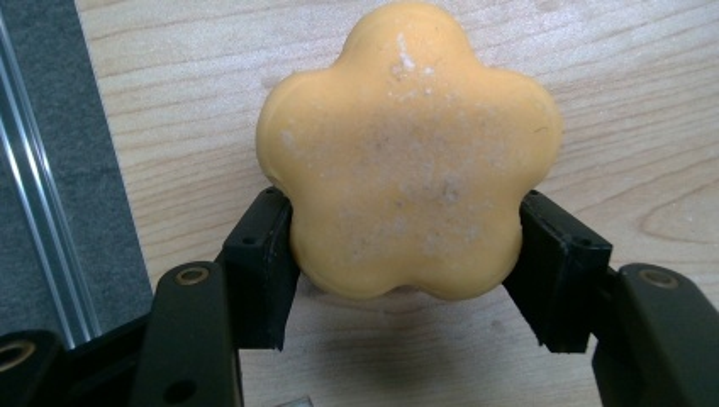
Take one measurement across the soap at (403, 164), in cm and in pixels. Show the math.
Physical span ≈ 6.0 cm
Edge pixels: (289, 76), (518, 254)
Span in pixels = √((518 − 289)² + (254 − 76)²) = 290 px
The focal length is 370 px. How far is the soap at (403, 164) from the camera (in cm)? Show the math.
Depth = focal length × physical span ÷ span in pixels = 370 × 6.0 ÷ 290 = 7.7 cm
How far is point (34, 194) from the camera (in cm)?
80.7
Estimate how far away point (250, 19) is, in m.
0.100
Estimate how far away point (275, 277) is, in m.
0.075
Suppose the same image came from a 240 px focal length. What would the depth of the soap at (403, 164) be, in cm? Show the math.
Depth = focal length × physical span ÷ span in pixels = 240 × 6.0 ÷ 290 = 5.0 cm
